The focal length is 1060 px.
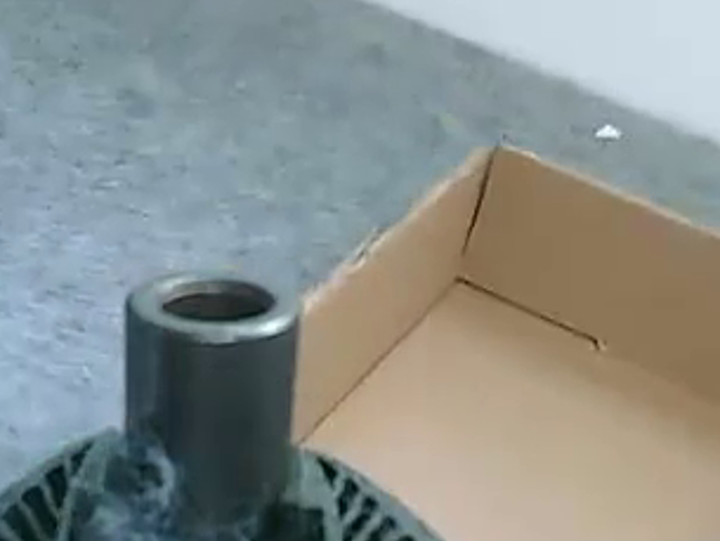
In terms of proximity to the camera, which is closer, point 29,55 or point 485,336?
point 485,336

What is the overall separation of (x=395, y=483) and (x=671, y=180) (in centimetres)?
21.3

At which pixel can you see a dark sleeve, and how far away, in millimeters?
[211,374], 104 millimeters

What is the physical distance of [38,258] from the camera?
328 millimetres

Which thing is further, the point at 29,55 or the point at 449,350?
the point at 29,55

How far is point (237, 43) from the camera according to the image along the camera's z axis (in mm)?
469

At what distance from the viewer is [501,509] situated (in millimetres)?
277

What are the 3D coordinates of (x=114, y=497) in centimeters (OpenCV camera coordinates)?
(-2.5, 2.3, 10.8)

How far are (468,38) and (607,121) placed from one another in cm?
8.4

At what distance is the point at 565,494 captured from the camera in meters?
0.28

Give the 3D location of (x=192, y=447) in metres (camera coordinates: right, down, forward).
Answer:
(-0.017, 0.018, 0.106)

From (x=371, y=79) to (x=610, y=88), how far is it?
4.24 inches

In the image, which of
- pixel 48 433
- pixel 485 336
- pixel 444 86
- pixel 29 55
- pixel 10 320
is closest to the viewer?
pixel 48 433

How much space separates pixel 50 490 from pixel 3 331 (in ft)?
0.67

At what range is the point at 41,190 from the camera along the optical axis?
1.173 ft

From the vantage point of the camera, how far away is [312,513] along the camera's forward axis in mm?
109

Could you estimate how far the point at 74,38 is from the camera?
17.69 inches

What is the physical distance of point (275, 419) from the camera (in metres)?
0.11
